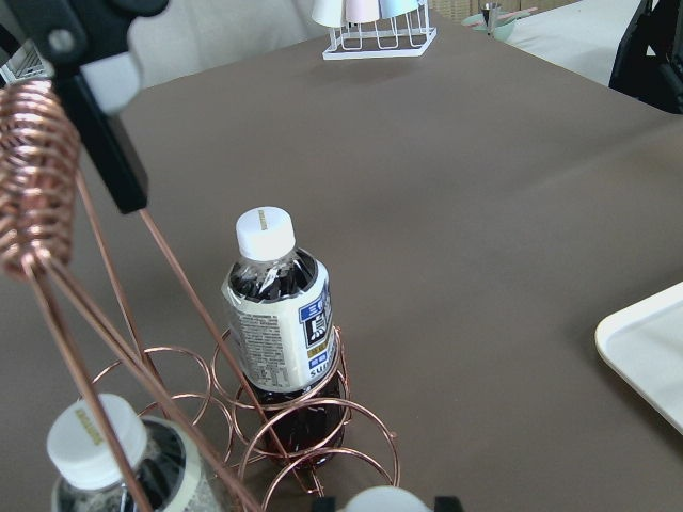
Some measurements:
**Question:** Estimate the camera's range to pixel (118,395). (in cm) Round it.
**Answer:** 48 cm.

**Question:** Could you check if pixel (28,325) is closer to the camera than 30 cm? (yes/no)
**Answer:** No.

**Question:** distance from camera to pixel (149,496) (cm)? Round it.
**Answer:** 19 cm.

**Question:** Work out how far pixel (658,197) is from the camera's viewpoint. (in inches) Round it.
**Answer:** 22 in.

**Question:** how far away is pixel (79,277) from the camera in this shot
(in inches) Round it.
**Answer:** 25 in.

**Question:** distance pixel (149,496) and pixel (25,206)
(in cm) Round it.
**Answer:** 13 cm.

